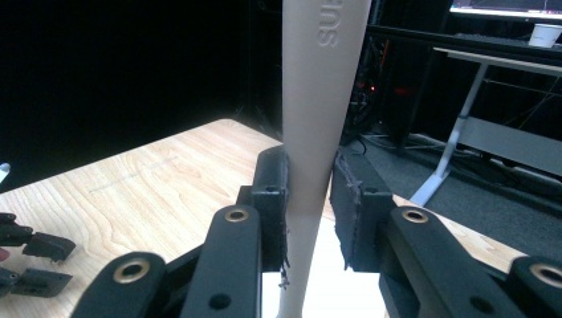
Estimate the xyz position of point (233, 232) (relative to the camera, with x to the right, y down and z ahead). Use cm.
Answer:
(-1.0, 1.6, 6.4)

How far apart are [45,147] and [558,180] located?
252.1 cm

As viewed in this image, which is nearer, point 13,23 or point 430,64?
point 13,23

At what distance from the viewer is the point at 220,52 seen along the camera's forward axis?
1.44 metres

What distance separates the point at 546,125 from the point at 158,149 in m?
1.79

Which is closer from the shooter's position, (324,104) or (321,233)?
(324,104)

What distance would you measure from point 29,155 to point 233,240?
4.404 ft

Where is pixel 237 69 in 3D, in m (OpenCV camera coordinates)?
(-0.228, -0.478, 1.544)

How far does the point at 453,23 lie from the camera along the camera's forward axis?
4.285 feet

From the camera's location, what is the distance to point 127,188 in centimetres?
44.3

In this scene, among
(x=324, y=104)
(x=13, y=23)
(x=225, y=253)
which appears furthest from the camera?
(x=13, y=23)

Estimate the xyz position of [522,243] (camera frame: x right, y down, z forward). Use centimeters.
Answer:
(103.0, 36.0, 121.6)

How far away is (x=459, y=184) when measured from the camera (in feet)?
5.13

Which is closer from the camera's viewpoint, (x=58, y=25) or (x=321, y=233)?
(x=321, y=233)

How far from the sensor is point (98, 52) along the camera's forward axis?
42.05 inches

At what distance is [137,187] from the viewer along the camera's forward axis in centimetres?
44.9

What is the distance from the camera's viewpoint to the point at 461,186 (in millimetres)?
1555

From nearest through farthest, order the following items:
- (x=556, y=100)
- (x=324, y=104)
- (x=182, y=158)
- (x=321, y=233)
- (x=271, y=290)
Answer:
(x=324, y=104), (x=271, y=290), (x=321, y=233), (x=182, y=158), (x=556, y=100)

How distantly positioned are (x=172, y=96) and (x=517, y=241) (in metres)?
1.66

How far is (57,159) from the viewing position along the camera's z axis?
1.12 m

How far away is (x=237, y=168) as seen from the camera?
0.51 metres

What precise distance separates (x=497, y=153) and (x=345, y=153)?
1.63 m

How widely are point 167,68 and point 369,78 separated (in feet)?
4.26
